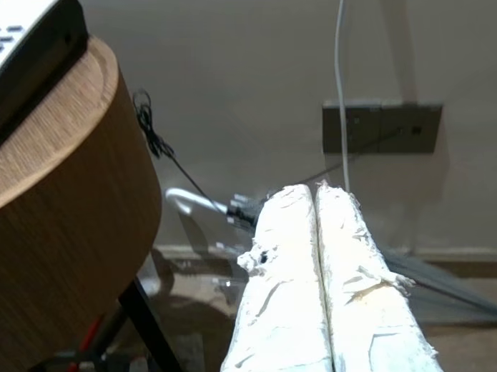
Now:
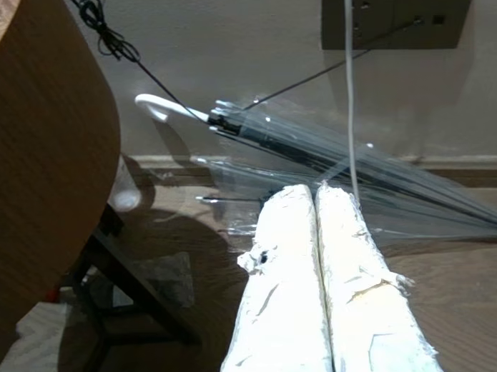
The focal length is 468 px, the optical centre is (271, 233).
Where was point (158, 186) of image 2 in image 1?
[177, 275]
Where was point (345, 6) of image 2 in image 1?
[340, 119]
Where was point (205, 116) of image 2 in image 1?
[225, 208]
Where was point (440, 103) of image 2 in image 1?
[425, 200]
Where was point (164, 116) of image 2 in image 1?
[188, 209]
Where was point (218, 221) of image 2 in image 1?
[230, 306]
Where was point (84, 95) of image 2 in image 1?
[142, 167]
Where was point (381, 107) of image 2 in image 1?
[375, 203]
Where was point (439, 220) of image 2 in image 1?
[433, 306]
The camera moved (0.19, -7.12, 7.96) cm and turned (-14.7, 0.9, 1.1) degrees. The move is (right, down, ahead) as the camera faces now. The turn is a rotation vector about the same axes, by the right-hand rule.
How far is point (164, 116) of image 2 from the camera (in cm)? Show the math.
Same point in image 1: (188, 209)
Lens distortion: small
Without the rotation = (188, 209) rotated by (14.7, -0.9, -1.1) degrees = (175, 86)
Parallax in y = 86 - 116 = -30 px
Pixels from centre = 86 - 233 = -147 px
Depth = (focal length × move down - pixels from centre × move ahead) / parallax = (468 × (-7.12) - (-147) × 7.96) / (-30) = (-3332.16 - (-1170.12)) / (-30) = -2162.04 / (-30) = 72.1 cm
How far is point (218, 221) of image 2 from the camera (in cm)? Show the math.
Same point in image 1: (230, 306)
Lens distortion: small
Without the rotation = (230, 306) rotated by (14.7, -0.9, -1.1) degrees = (223, 186)
Parallax in y = 186 - 221 = -35 px
Pixels from centre = 186 - 233 = -47 px
Depth = (focal length × move down - pixels from centre × move ahead) / parallax = (468 × (-7.12) - (-47) × 7.96) / (-35) = (-3332.16 - (-374.12)) / (-35) = -2958.04 / (-35) = 84.5 cm
